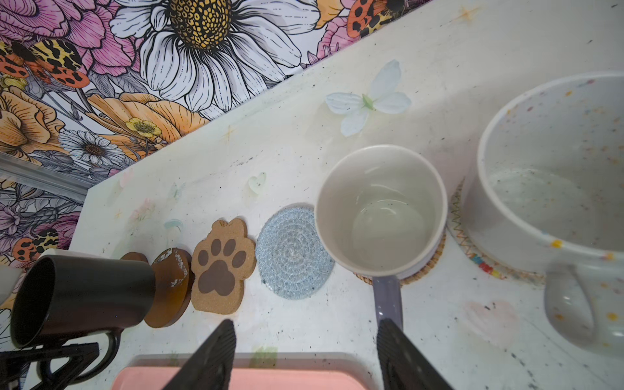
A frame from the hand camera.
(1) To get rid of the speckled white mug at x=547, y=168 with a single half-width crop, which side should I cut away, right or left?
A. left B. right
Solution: B. right
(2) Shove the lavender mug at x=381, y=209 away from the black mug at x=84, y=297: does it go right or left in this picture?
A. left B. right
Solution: B. right
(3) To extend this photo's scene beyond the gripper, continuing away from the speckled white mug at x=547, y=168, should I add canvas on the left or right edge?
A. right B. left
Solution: B. left
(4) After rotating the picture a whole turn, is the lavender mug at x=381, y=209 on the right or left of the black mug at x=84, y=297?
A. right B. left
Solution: A. right
